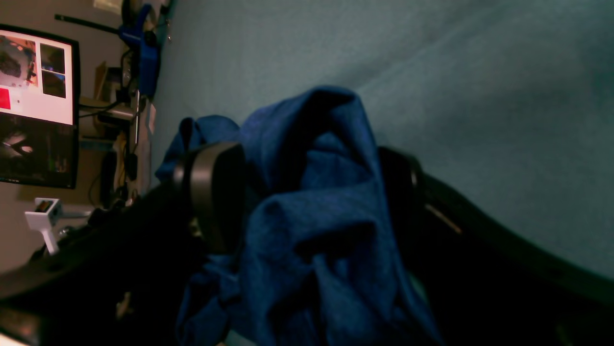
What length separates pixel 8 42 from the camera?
2.287 feet

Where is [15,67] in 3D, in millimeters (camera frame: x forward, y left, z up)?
(731, 835, 303)

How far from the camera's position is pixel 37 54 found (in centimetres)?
73.4

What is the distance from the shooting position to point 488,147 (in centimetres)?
10.9

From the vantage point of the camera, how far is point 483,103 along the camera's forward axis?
4.34 inches

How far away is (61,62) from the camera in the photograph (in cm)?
76.4

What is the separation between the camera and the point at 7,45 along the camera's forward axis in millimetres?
701

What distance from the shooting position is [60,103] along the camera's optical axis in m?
0.818

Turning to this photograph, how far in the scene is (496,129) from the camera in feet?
0.349

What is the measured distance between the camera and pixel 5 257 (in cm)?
104.9
